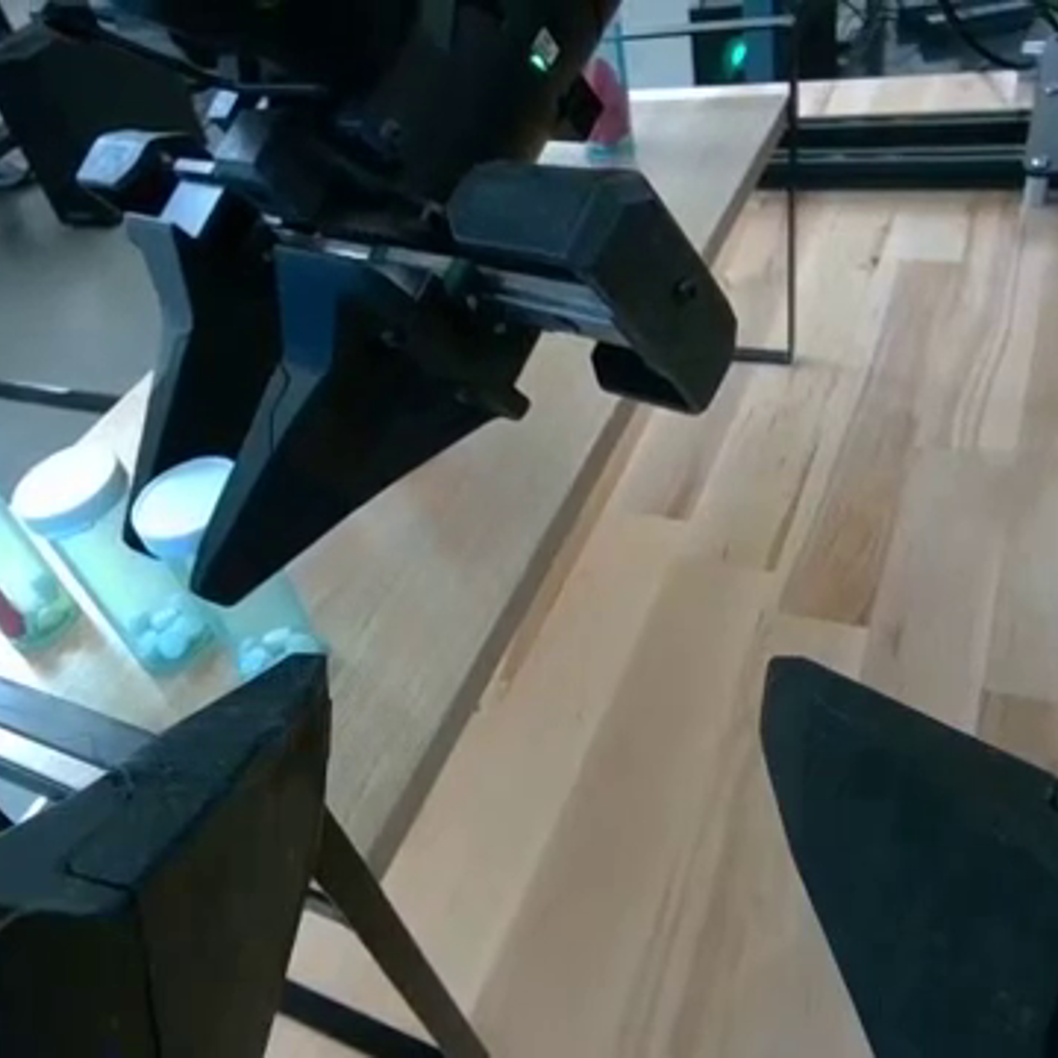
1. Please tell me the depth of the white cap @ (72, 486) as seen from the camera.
22.3 cm.
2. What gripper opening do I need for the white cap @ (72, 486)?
Around 2.4 cm, I'd say.
